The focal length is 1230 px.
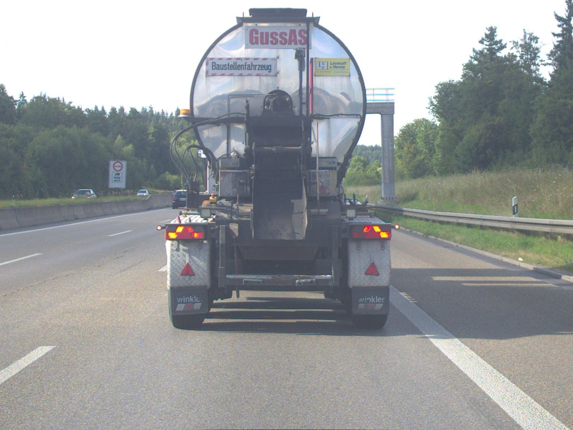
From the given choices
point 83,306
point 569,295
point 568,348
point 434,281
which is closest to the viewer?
point 568,348

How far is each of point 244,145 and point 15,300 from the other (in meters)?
5.13

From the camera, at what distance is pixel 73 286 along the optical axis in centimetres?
1930

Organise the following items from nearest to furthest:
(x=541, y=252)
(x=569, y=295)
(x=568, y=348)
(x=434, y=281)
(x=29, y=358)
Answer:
(x=29, y=358) < (x=568, y=348) < (x=569, y=295) < (x=434, y=281) < (x=541, y=252)

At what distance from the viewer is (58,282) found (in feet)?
66.6

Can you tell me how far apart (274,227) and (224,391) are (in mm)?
3920

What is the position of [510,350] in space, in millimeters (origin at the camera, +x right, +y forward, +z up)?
(2167, 11897, -1305)

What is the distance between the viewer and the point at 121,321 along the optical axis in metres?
14.4

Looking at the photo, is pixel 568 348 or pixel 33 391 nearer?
pixel 33 391

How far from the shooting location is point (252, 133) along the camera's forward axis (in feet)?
44.8

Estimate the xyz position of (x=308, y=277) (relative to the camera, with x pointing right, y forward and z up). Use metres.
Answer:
(0.24, 13.45, -0.68)

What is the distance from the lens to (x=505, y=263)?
2639 centimetres

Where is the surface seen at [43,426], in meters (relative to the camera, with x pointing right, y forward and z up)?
(-1.59, 8.01, -1.37)

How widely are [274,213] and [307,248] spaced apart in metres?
0.52

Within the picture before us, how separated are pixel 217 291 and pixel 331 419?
16.3ft

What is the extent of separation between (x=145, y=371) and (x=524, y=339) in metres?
4.46

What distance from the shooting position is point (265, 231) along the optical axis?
12905mm

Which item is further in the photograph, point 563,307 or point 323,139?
point 563,307

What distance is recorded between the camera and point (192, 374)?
33.6 feet

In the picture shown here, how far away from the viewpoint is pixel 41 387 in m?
9.43

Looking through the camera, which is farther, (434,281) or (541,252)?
(541,252)

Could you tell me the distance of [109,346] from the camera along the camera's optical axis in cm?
1203

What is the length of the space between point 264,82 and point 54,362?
170 inches
